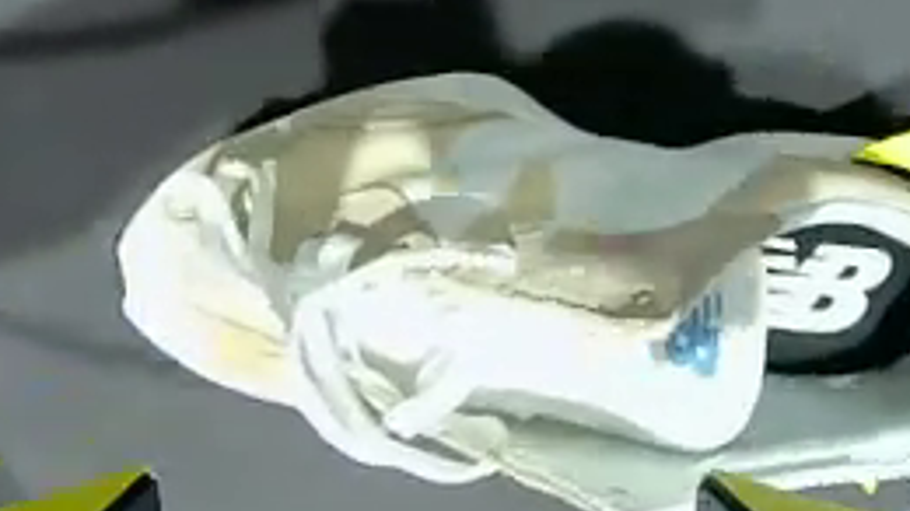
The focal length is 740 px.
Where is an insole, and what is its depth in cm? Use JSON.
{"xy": [855, 292], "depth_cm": 19.9}
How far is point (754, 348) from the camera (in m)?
0.162
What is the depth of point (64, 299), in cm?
30.4
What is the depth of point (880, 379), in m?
0.199
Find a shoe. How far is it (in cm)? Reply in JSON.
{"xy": [481, 288], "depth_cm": 17.0}
